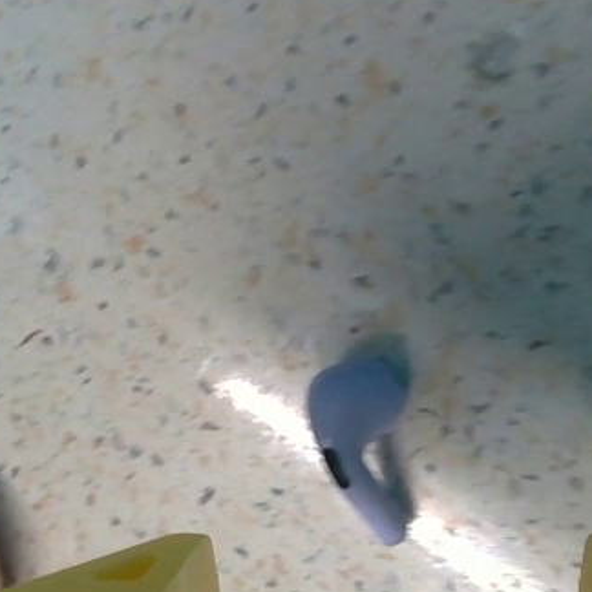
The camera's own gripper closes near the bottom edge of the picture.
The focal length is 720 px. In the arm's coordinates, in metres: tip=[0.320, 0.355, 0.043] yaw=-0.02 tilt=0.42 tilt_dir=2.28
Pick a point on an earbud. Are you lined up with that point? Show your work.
Earbud: at (357, 397)
Going straight down, the gripper lands at: (447, 479)
Gap right in the image ≈ -0.013 m
Gap up in the image ≈ 0.016 m
Image right, in the arm's axes = (cos(yaw), sin(yaw)) = (cos(-0.02), sin(-0.02)) = (1.000, -0.020)
Image up, in the arm's axes = (-sin(yaw), cos(yaw)) = (0.020, 1.000)
Move = gap right × image right + gap up × image up = -0.013 × (1.000, -0.020) + 0.016 × (0.020, 1.000) = (-0.013, 0.016) m
Target = tip + move = (0.320, 0.355) + (-0.013, 0.016) = (0.307, 0.371) m
Length of the move = √((-0.013)² + 0.016²) = 0.021 m
Lined up (within 0.02 m)? 0.021 ≥ 0.02, so no
